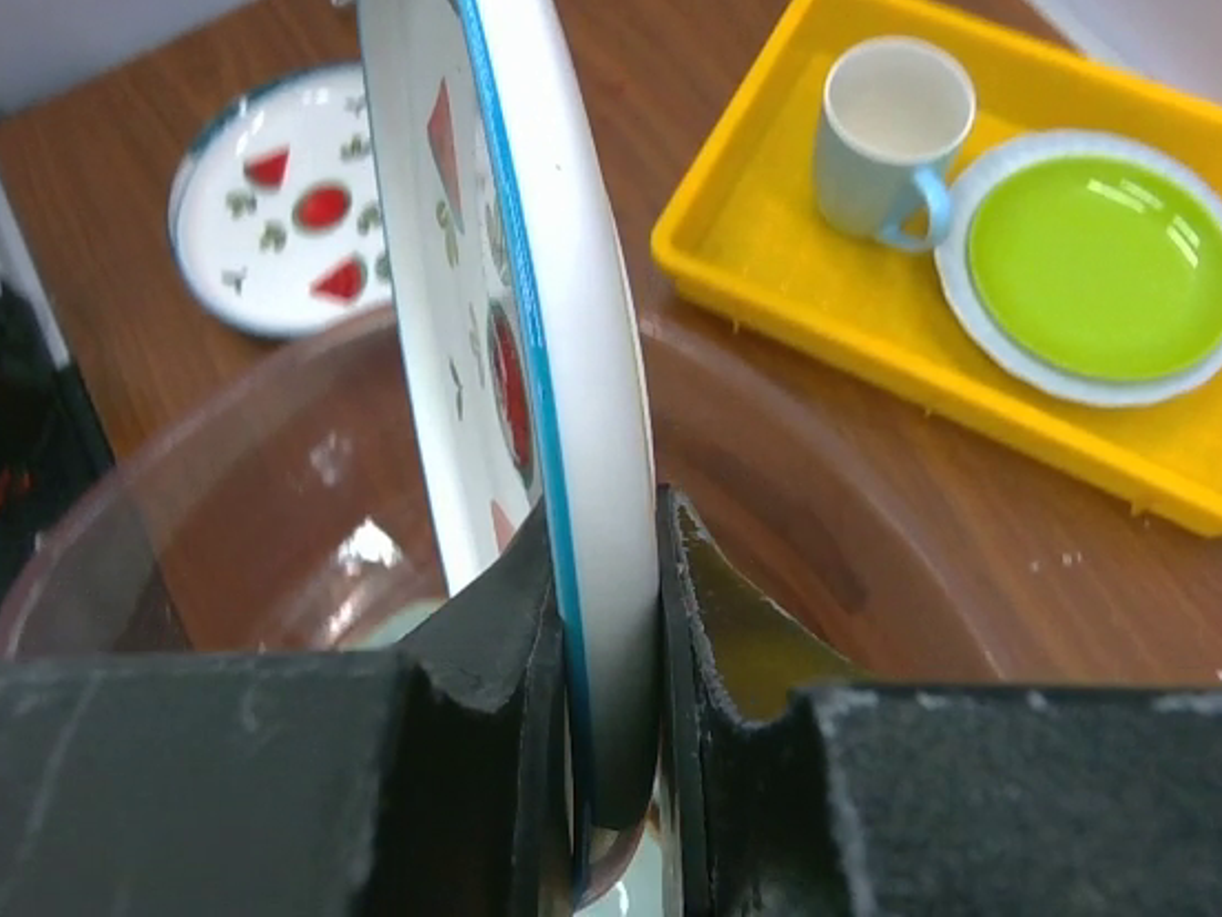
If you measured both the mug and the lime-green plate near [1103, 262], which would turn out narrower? mug
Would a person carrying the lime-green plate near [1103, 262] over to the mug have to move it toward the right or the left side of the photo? left
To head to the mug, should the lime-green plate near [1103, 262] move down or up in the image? up
